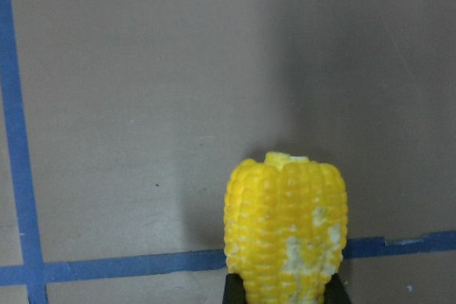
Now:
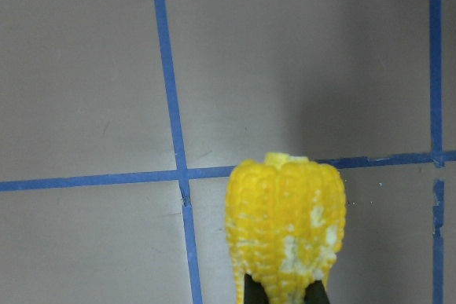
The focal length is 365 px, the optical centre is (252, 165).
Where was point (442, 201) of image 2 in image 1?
out of view
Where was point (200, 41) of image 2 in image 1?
[70, 22]
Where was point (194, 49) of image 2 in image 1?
[59, 36]
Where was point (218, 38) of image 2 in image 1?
[106, 17]
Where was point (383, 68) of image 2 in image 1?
[407, 78]
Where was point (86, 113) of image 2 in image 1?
out of view
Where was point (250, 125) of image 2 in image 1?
[166, 179]
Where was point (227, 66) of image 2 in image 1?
[122, 69]
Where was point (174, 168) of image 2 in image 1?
[19, 262]
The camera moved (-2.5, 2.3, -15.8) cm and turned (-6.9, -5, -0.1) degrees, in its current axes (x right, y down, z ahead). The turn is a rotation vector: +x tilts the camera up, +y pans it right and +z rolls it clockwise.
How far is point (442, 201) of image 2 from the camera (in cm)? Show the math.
In image 1: out of view, so can't triangulate
Estimated depth: about 34.0 cm
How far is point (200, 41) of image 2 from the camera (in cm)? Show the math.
In image 1: (70, 22)
Lens distortion: small
Corrected for the turn = (70, 22) rotated by (6.9, 5, 0.1) degrees = (100, -25)
Shift in x = 100 - 200 = -100 px
Pixels from centre = 100 - 252 = -152 px
Depth = (focal length * move right - pixels from centre * move ahead) / shift = (365 * (-2.5) - (-152) * (-15.8)) / (-100) = (-912.5 - 2401.6) / (-100) = -3314.1 / (-100) = 33.1 cm
